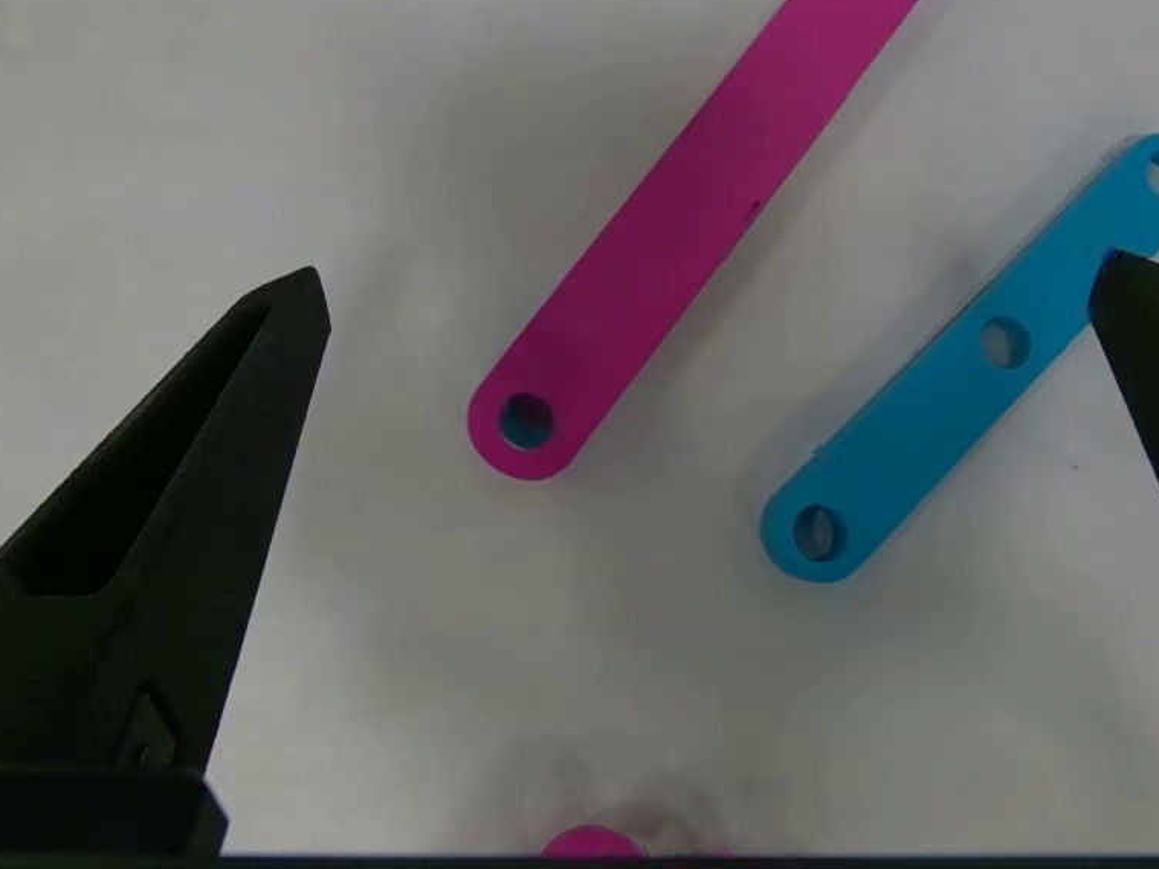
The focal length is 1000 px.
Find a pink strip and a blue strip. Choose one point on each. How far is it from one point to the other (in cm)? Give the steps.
Pink strip: at (588, 339), depth ~ 16.7 cm
Blue strip: at (846, 500), depth ~ 17.4 cm
Offset in the image plane ~ 5.3 cm
Depth offset = 17.4 - 16.7 = 0.7 cm
Distance = sqrt(offset in the image plane**2 + depth offset**2) = sqrt(5.3**2 + 0.7**2) = 5.3 cm
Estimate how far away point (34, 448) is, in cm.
16.1
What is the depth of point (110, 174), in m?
0.170
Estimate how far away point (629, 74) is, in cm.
18.9
